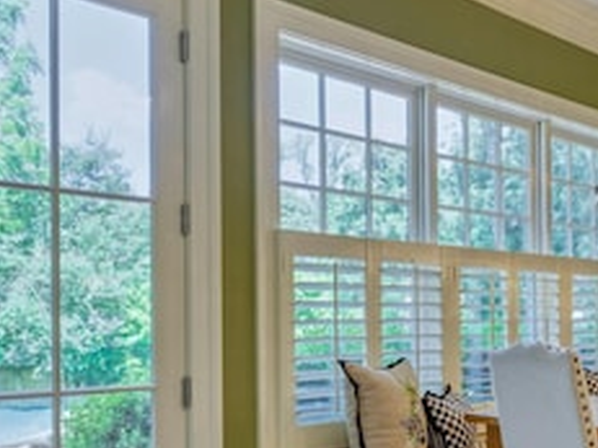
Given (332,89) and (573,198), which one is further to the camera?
(573,198)

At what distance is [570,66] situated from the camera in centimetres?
424

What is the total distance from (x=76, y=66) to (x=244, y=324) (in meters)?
1.03

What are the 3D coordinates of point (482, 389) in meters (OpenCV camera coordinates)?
(0.94, 0.84, 3.57)

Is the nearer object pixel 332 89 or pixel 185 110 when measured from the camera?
pixel 185 110

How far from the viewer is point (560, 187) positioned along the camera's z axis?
4.15 meters

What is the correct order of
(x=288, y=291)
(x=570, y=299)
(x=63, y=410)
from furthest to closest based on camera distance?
1. (x=570, y=299)
2. (x=288, y=291)
3. (x=63, y=410)

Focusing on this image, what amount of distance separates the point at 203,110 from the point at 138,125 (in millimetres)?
232

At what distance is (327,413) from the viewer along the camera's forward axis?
3025 mm

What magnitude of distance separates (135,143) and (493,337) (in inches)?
75.2

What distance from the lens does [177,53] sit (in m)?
2.91

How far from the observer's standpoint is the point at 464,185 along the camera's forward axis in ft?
12.2

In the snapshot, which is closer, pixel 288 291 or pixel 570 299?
pixel 288 291

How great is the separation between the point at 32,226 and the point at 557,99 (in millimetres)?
2843

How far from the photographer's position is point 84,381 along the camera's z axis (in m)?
2.57

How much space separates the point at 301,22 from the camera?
10.5 ft

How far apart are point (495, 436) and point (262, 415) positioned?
0.91m

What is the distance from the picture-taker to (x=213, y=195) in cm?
285

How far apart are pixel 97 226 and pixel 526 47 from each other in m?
2.54

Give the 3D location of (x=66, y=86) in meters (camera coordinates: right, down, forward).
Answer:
(-0.72, -0.42, 2.71)

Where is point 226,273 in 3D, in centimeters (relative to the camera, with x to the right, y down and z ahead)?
(-25, 20, 287)

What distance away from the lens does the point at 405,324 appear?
3299 mm

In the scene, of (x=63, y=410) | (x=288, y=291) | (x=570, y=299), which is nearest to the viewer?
(x=63, y=410)
